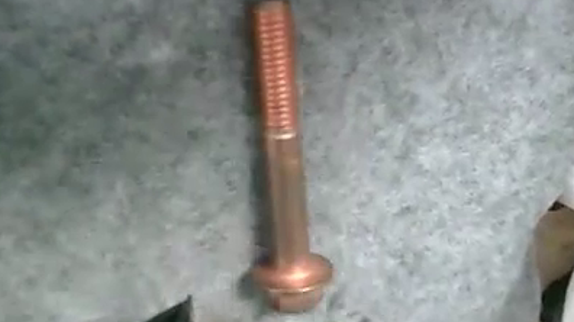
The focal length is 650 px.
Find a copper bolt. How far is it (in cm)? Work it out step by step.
Pixel: (277, 155)
Edge pixels: (288, 3), (292, 310)
Apparent size = sqrt((292 - 288)**2 + (310 - 3)**2) = 307 px
Actual size ~ 7.4 cm
Distance from the camera = focal length * actual size / apparent size = 650 * 7.4 / 307 = 15.7 cm
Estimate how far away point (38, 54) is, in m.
0.13
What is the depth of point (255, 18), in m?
0.14
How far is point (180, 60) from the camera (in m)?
0.14
